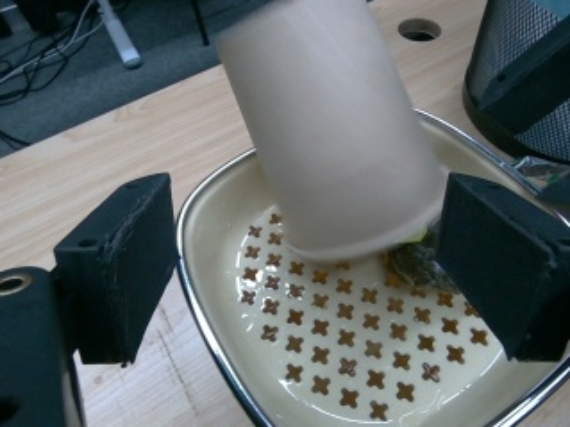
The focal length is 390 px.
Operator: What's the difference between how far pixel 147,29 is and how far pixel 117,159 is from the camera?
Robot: 1350 mm
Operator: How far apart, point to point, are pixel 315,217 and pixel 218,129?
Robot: 271 mm
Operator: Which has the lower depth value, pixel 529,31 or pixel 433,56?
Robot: Pixel 529,31
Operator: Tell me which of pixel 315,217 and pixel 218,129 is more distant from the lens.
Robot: Pixel 218,129
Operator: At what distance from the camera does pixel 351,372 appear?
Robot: 149 mm
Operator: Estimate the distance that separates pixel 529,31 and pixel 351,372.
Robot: 286 mm
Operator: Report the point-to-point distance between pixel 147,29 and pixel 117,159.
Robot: 1618 mm
